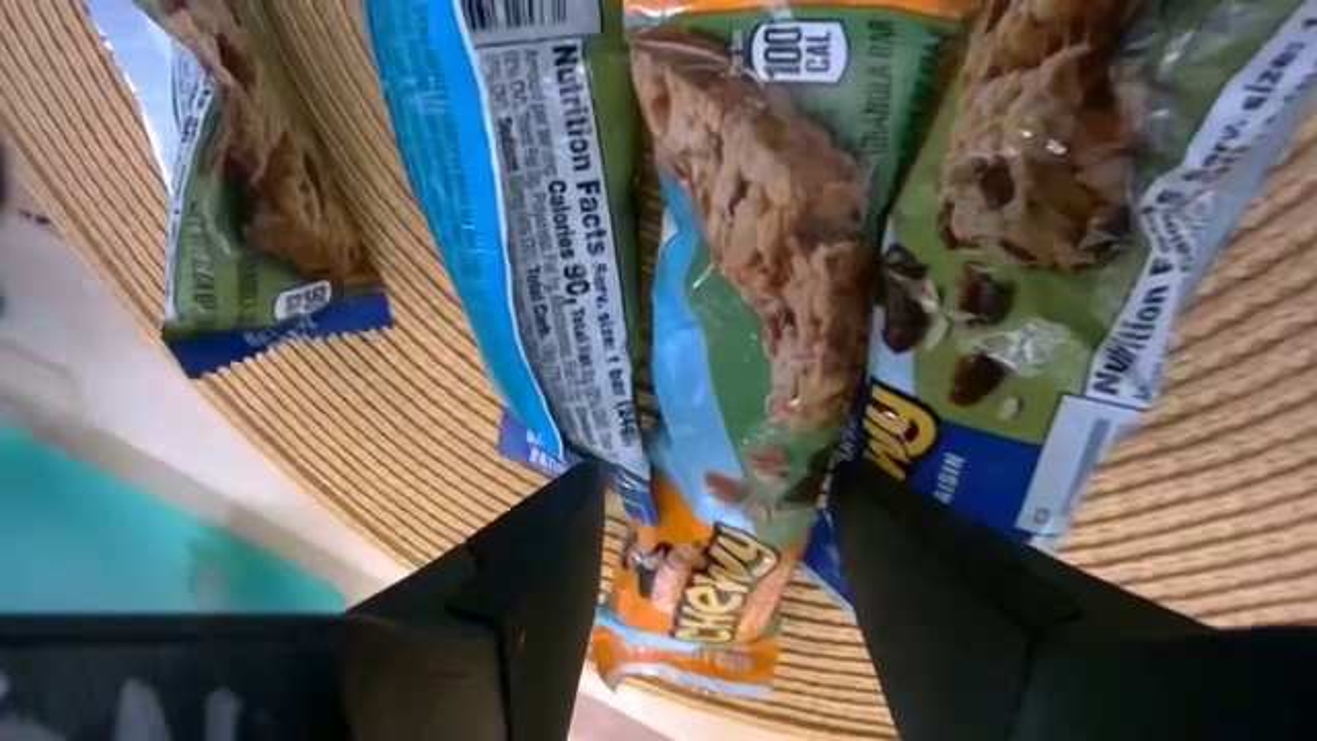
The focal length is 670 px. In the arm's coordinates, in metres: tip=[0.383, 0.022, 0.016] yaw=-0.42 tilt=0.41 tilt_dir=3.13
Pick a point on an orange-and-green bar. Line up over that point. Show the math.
Orange-and-green bar: at (752, 270)
Where the gripper would land: (725, 493)
Error right in the picture ≈ 0.003 m
Error up in the picture ≈ 0.038 m
Picture right, in the arm's axes = (cos(yaw), sin(yaw)) = (cos(-0.42), sin(-0.42)) = (0.913, -0.408)
Picture up, in the arm's axes = (-sin(yaw), cos(yaw)) = (0.408, 0.913)
Move = error right × picture right + error up × picture up = 0.003 × (0.913, -0.408) + 0.038 × (0.408, 0.913) = (0.018, 0.033) m
Goal = tip + move = (0.383, 0.022) + (0.018, 0.033) = (0.401, 0.055) m
Length of the move = √(0.018² + 0.033²) = 0.038 m
Lined up before the move (within 0.02 m)? 0.038 ≥ 0.02, so no
